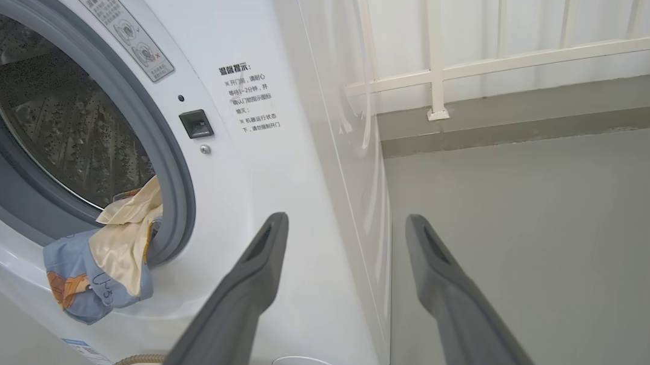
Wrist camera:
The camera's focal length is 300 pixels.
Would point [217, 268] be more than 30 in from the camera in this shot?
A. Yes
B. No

B

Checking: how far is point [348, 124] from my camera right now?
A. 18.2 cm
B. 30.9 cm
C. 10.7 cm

B

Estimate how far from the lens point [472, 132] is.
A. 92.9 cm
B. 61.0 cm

A

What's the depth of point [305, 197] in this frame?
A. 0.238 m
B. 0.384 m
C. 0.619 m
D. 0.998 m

A

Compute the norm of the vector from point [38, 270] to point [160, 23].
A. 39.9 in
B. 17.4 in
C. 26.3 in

B

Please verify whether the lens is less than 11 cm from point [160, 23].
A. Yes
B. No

B

